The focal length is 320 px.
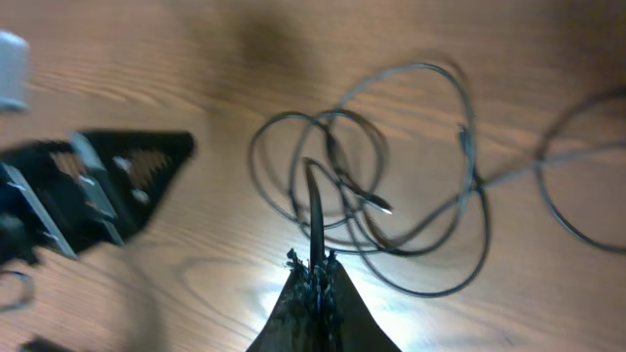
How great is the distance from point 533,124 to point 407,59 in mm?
144

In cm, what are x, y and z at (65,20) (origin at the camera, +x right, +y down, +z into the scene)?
(-39.1, -24.6, 50.1)

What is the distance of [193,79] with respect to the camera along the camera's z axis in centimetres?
42.7

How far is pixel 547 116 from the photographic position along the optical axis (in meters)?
0.311

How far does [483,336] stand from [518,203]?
139 mm

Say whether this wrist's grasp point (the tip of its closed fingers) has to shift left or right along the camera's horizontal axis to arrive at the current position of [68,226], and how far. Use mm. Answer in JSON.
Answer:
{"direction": "left", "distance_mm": 135}

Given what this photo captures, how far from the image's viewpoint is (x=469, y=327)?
32.2 cm

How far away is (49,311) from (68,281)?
0.201ft

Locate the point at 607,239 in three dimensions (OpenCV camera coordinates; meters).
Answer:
(0.277, 0.060, 0.293)

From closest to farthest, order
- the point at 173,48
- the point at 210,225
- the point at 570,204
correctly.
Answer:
the point at 570,204 < the point at 210,225 < the point at 173,48

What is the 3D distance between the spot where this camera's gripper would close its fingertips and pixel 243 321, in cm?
34.3

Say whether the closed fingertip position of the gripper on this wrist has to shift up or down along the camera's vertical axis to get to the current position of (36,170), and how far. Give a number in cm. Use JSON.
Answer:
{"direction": "up", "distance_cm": 3.7}

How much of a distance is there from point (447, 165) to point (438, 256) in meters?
0.096

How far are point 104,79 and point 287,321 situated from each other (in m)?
0.539

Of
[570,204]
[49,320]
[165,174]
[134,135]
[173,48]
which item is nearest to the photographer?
[134,135]

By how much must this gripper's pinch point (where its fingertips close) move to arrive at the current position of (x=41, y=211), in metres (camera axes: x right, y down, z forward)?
(-0.147, -0.015, 0.077)

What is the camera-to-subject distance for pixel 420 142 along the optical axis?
1.127ft

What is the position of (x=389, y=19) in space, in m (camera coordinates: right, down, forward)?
(0.090, -0.177, 0.358)

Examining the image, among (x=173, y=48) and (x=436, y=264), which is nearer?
(x=436, y=264)

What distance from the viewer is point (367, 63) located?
0.363 m

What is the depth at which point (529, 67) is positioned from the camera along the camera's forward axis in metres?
0.317

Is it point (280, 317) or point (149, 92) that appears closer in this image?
point (280, 317)

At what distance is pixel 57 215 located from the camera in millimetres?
171

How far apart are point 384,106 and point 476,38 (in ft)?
0.381

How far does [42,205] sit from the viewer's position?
167 mm

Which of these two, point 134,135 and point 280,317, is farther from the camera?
point 134,135

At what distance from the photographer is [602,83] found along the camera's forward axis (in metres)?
0.299
